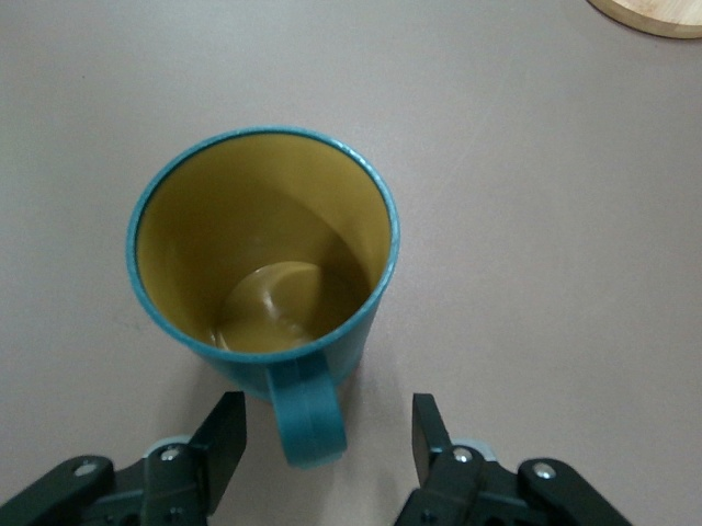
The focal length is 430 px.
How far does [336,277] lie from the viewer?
226mm

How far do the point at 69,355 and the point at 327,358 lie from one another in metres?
0.147

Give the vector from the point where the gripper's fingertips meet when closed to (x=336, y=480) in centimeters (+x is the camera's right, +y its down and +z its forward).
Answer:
(0.2, 3.1, 2.0)

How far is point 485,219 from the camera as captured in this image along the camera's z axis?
9.96 inches

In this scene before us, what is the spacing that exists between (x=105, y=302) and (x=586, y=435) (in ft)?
0.803

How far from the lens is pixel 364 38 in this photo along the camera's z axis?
32.7cm

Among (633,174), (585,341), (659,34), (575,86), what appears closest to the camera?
(585,341)

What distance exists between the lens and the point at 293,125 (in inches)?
11.22

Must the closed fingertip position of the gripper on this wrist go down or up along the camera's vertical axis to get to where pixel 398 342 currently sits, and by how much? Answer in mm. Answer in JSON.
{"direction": "up", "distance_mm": 24}

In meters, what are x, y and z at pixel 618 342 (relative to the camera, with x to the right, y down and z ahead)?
(0.138, 0.039, 0.221)

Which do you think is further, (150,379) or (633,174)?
(633,174)

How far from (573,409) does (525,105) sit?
209mm

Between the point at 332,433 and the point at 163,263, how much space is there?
83 mm

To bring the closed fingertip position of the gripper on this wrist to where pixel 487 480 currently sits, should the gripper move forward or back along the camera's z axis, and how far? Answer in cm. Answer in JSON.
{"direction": "back", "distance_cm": 5.6}

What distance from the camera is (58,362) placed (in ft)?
0.659

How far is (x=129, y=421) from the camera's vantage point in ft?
0.625

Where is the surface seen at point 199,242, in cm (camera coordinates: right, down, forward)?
(-6.2, -1.0, 17.0)

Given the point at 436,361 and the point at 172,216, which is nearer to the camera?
the point at 172,216

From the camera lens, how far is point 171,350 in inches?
8.16

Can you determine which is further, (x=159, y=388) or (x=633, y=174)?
(x=633, y=174)

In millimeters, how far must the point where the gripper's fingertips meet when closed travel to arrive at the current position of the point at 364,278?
68

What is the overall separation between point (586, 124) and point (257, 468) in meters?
0.300

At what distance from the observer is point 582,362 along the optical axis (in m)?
0.215

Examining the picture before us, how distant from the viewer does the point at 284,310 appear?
217 millimetres

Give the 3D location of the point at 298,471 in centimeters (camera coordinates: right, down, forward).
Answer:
(-2.4, 8.9, 18.5)

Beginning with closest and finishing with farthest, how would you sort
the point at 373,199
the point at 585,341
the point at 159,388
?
1. the point at 373,199
2. the point at 159,388
3. the point at 585,341

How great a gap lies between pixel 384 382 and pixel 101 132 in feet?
0.772
